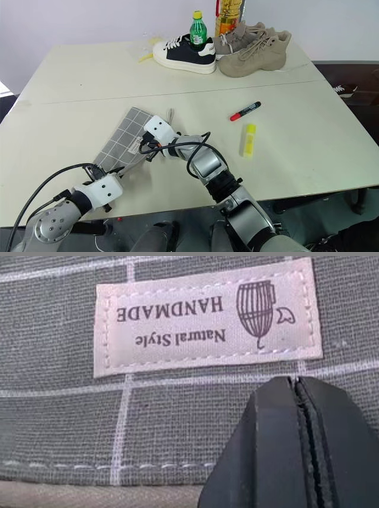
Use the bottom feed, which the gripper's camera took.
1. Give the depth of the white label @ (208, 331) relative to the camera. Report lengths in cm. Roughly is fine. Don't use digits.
eleven centimetres
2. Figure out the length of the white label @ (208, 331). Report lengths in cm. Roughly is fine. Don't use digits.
five centimetres
